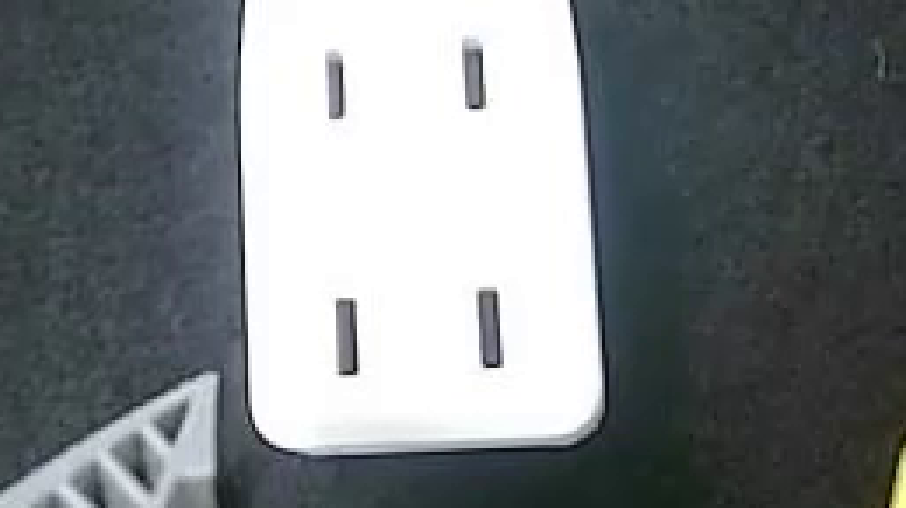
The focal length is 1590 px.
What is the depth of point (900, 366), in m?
0.143
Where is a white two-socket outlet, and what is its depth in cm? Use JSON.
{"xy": [411, 106], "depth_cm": 13.3}
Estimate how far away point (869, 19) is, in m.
0.148
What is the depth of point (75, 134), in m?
0.156
